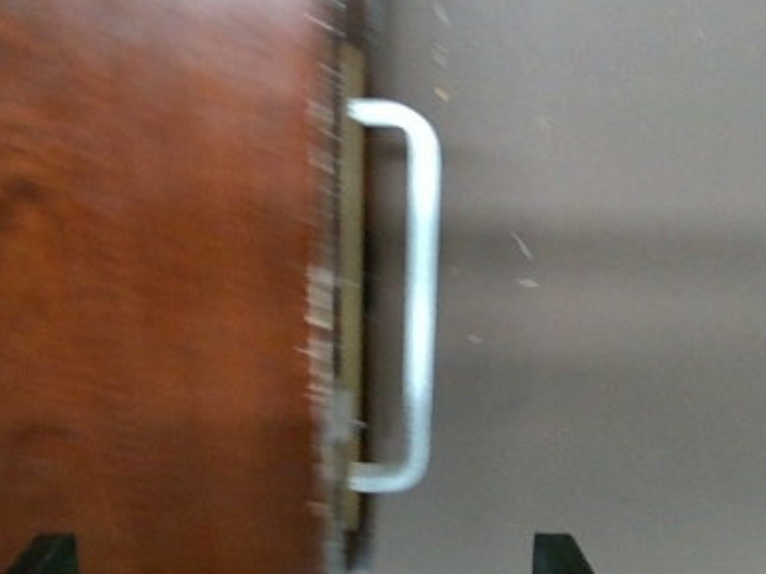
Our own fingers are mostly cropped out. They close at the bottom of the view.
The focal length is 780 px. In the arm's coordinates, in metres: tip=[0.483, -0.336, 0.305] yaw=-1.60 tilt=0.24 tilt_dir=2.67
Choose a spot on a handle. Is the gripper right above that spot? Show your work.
Handle: at (370, 477)
Spot straight below the gripper: (390, 211)
Gap right in the picture ≈ -0.001 m
Gap up in the picture ≈ -0.091 m
Picture right, in the arm's axes = (cos(yaw), sin(yaw)) = (cos(-1.60), sin(-1.60)) = (-0.029, -1.000)
Picture up, in the arm's axes = (-sin(yaw), cos(yaw)) = (1.000, -0.029)
Move = gap right · picture right + gap up · picture up = -0.001 · (-0.029, -1.000) + (-0.091) · (1.000, -0.029) = (-0.091, 0.004) m
New position = tip + move = (0.483, -0.336) + (-0.091, 0.004) = (0.392, -0.332) m
Distance to move = √((-0.091)² + 0.004²) = 0.091 m
Lined up (within 0.02 m)? 0.091 ≥ 0.02, so no
